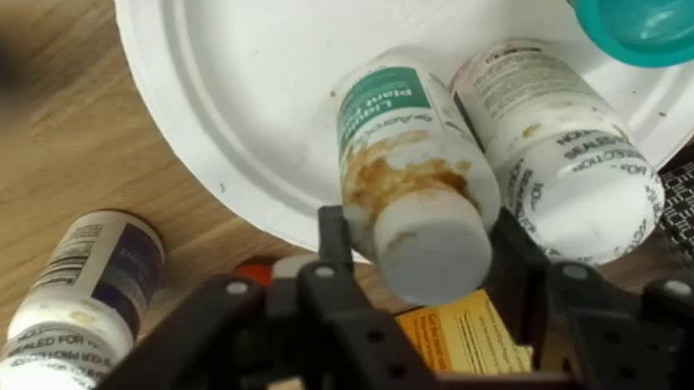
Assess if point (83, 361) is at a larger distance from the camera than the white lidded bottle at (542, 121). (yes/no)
Yes.

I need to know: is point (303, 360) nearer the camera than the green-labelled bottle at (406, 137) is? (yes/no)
Yes.

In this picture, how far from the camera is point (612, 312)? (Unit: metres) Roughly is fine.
Roughly 0.11 metres.

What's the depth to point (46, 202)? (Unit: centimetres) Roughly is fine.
Roughly 26 centimetres.

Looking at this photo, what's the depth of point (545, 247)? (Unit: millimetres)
Roughly 170 millimetres.

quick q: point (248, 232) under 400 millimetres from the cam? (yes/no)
Yes.

